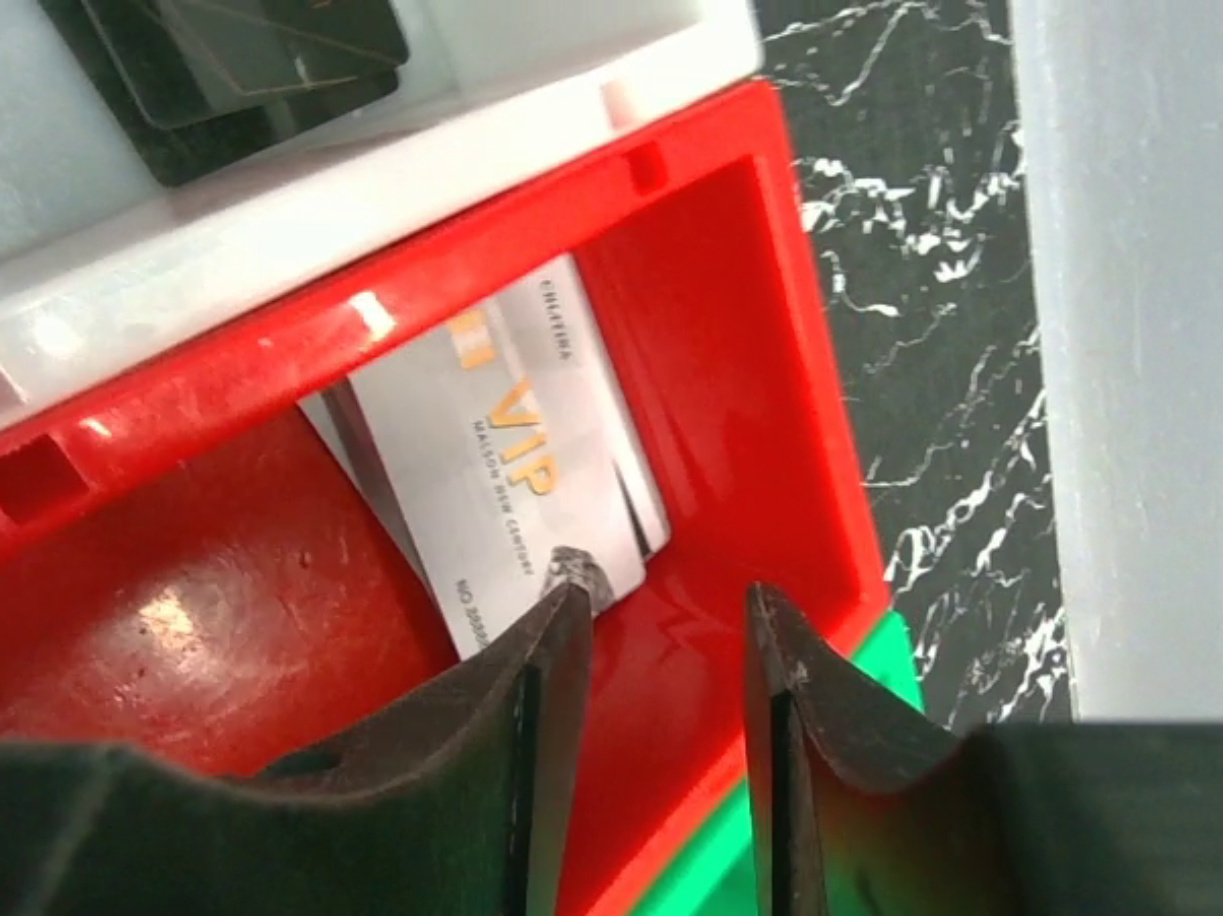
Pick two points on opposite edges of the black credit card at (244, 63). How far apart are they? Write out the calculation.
Real size ≈ 5.0 cm
Edges: (116, 63), (403, 63)
Size in pixels = 403 − 116 = 287 px
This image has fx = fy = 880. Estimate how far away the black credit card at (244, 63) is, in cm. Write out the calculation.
Distance from the camera = focal length × real size ÷ size in pixels = 880 × 5.0 ÷ 287 = 15.3 cm
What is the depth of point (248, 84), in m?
0.16
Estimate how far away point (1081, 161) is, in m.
0.40
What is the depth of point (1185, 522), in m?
0.46
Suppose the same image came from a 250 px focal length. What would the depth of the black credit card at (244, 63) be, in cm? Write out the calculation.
Distance from the camera = focal length × real size ÷ size in pixels = 250 × 5.0 ÷ 287 = 4.4 cm
